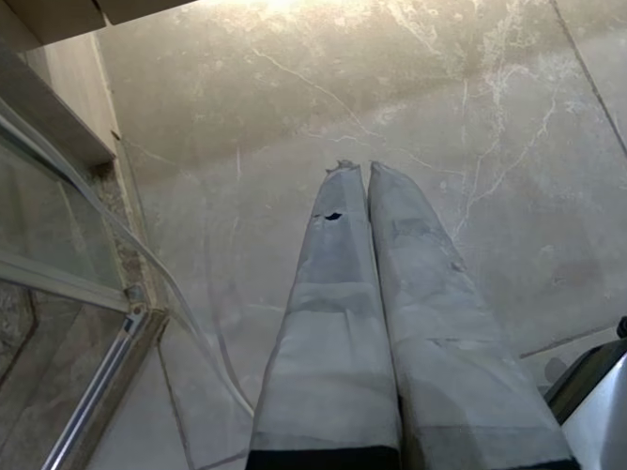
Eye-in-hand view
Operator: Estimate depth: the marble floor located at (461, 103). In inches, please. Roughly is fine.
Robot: Roughly 28 in
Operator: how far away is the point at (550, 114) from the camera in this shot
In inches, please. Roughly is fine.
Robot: Roughly 28 in
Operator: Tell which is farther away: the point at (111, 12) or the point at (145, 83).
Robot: The point at (145, 83)
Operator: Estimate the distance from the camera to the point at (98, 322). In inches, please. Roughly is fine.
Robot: Roughly 23 in
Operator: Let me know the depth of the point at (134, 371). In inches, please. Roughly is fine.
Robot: Roughly 24 in
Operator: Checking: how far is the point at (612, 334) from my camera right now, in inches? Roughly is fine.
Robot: Roughly 25 in
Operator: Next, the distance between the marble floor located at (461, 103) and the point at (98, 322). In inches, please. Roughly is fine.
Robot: Roughly 18 in
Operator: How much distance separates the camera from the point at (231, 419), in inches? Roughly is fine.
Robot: Roughly 24 in
